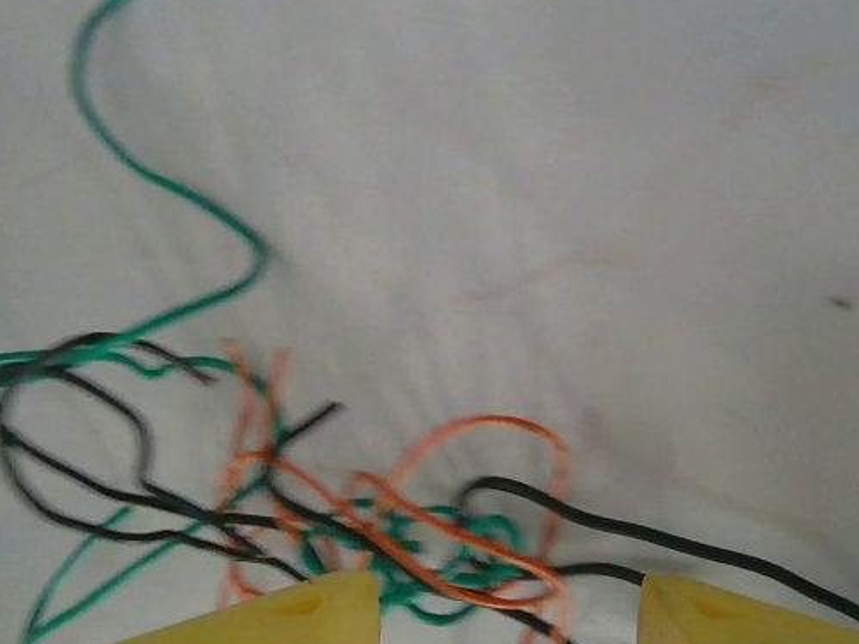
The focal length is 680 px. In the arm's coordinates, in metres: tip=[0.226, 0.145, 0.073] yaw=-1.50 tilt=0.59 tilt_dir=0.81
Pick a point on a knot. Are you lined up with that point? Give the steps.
Knot: at (417, 536)
Going straight down, the gripper lands at: (620, 506)
Error right in the image ~ -0.051 m
Error up in the image ~ -0.014 m
Image right, in the arm's axes = (cos(yaw), sin(yaw)) = (cos(-1.50), sin(-1.50)) = (0.071, -0.997)
Image up, in the arm's axes = (-sin(yaw), cos(yaw)) = (0.997, 0.071)
Move = error right * image right + error up * image up = -0.051 * (0.071, -0.997) + (-0.014) * (0.997, 0.071) = (-0.018, 0.050) m
New position = tip + move = (0.226, 0.145) + (-0.018, 0.050) = (0.208, 0.195) m
Distance to move = sqrt((-0.018)**2 + 0.050**2) = 0.053 m
Lined up (within 0.02 m)? 0.053 >= 0.02, so no
